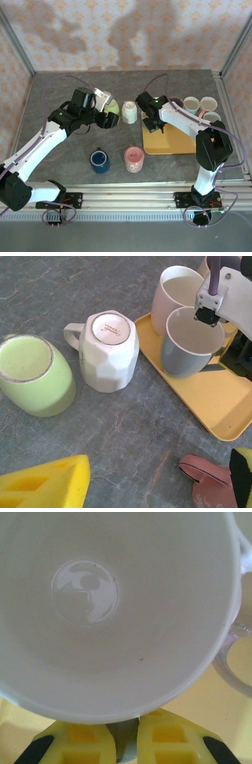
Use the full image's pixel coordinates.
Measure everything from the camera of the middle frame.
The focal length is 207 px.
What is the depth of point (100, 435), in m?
0.301
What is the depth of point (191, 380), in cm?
37.0
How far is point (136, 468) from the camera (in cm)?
29.7
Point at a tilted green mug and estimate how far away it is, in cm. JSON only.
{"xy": [33, 382], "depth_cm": 20.8}
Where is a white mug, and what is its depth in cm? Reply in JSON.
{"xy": [109, 350], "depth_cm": 23.3}
